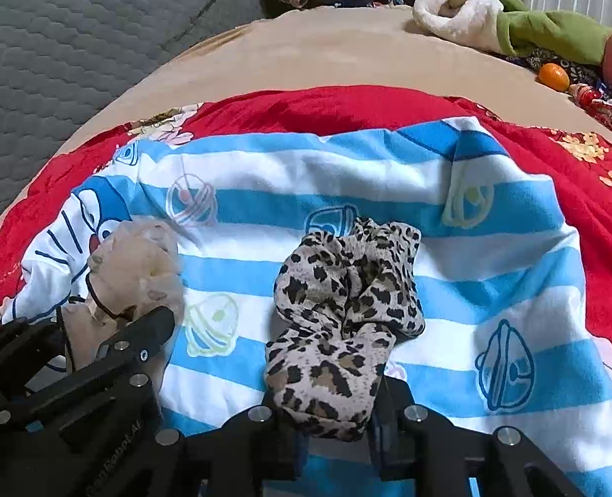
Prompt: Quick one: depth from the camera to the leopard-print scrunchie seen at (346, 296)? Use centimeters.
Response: 11.2 cm

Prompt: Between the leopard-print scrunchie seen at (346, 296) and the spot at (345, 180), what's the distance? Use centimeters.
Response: 6.2 cm

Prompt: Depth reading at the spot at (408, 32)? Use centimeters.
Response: 59.3 cm

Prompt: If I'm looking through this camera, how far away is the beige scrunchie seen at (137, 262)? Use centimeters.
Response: 13.7 cm

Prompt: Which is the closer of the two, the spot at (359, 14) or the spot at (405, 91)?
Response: The spot at (405, 91)

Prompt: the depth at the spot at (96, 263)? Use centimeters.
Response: 12.5 cm

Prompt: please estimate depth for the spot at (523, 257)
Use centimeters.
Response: 10.3 cm

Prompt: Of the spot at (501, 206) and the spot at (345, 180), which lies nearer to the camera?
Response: The spot at (501, 206)

